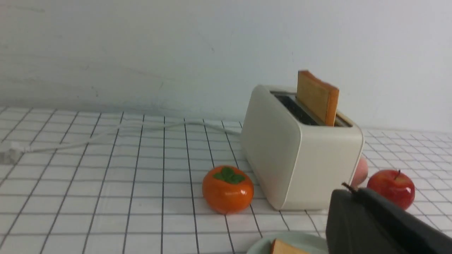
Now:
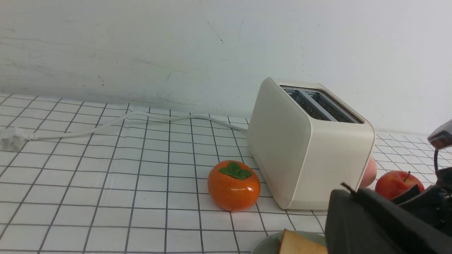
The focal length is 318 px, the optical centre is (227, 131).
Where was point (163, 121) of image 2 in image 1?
[158, 128]
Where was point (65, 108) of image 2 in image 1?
[60, 119]
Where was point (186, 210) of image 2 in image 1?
[182, 215]
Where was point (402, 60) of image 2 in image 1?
[390, 59]
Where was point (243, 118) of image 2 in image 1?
[237, 121]
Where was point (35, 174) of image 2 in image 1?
[32, 185]
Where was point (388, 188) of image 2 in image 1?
[379, 186]
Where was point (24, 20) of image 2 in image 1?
[17, 34]
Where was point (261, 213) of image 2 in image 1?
[255, 214]
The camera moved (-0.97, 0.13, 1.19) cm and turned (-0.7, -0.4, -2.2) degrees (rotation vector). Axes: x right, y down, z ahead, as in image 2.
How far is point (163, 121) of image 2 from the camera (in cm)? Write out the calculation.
Same point in image 1: (158, 128)
Lens distortion: small
Without the rotation = (158, 128) rotated by (0.7, 0.4, 2.2) degrees = (161, 122)
Disparity in x = 161 - 163 = -2 px, too small to triangulate
Depth by eye ≈ 73.0 cm
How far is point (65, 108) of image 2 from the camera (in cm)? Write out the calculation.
Same point in image 1: (60, 119)
Lens distortion: small
Without the rotation = (60, 119) rotated by (0.7, 0.4, 2.2) degrees = (63, 109)
Disparity in x = 63 - 65 = -2 px, too small to triangulate
Depth by eye ≈ 69.8 cm
